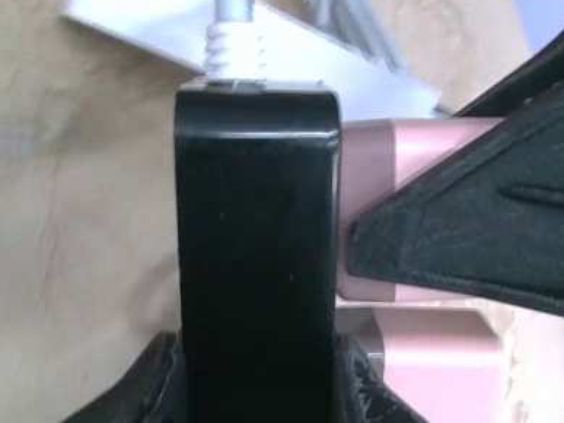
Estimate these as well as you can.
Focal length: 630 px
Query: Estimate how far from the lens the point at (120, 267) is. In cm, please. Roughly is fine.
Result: 25 cm
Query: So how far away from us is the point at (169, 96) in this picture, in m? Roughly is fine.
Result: 0.28 m
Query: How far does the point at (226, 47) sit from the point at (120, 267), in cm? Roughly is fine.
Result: 15 cm
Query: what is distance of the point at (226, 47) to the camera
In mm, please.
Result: 128 mm
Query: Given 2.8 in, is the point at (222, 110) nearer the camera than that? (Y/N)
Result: N
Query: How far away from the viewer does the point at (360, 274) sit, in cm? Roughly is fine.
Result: 13 cm
